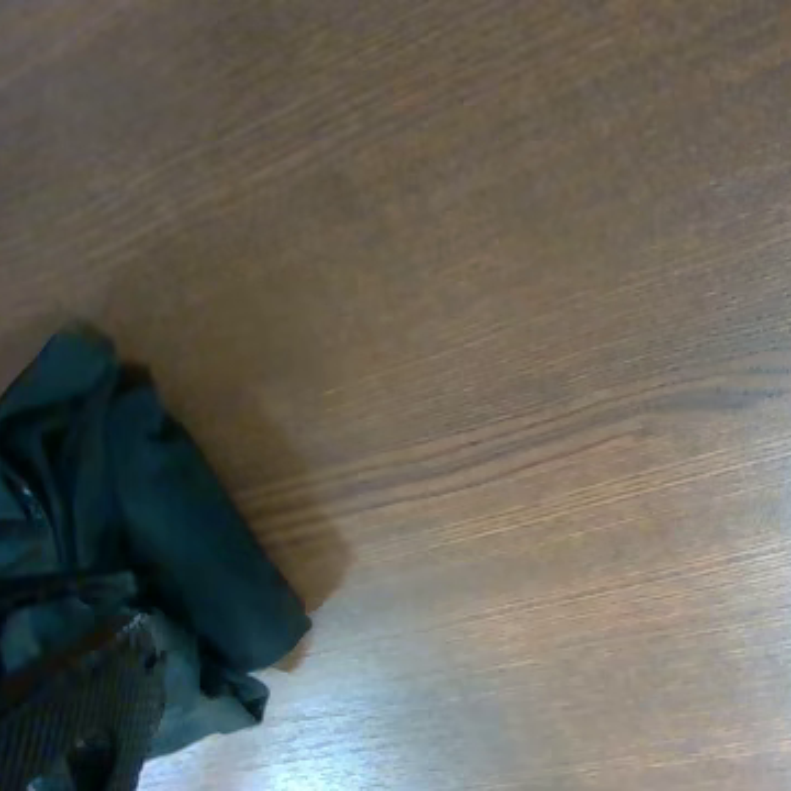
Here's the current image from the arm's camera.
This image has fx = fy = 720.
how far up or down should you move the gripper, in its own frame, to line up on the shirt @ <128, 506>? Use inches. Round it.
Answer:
5 in down
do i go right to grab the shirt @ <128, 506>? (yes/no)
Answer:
no
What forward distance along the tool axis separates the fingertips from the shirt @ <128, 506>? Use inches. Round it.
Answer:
9 in
